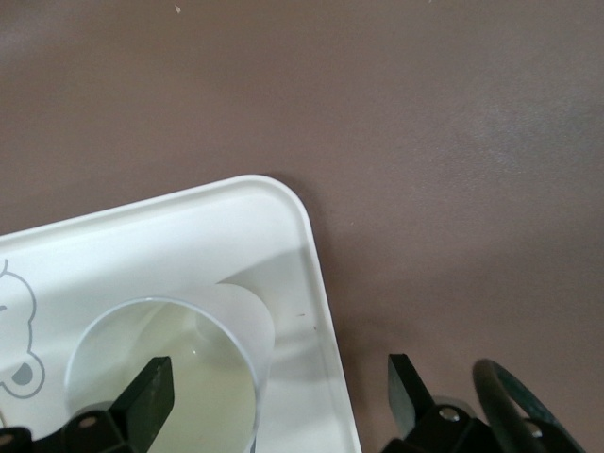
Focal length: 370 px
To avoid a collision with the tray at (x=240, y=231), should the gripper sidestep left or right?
Right
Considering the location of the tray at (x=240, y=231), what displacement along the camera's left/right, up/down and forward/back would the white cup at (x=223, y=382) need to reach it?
0.8 cm right, 8.4 cm up, 1.1 cm forward
